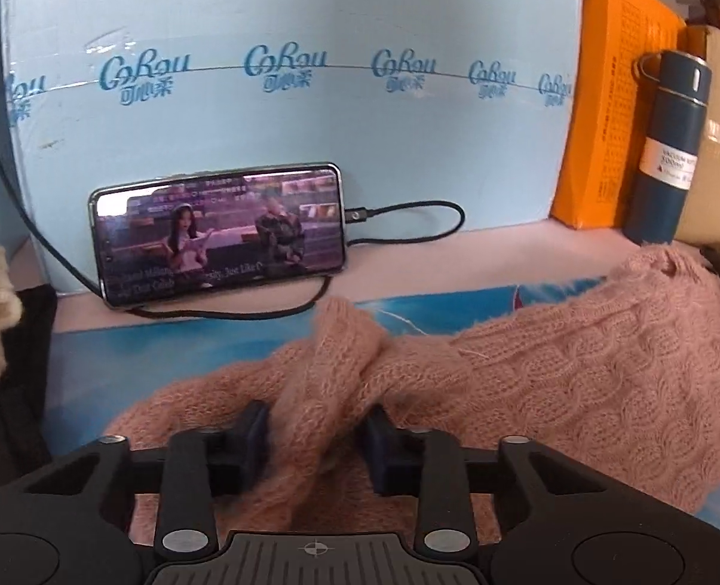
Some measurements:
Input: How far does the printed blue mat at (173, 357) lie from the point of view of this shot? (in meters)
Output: Approx. 0.213m.
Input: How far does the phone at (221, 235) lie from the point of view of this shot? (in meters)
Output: Approx. 0.261m.
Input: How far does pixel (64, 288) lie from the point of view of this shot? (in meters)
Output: Approx. 0.248m.
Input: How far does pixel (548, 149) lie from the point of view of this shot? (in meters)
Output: Approx. 0.393m.
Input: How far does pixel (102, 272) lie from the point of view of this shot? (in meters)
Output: Approx. 0.233m.
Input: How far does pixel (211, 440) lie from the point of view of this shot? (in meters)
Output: Approx. 0.094m.
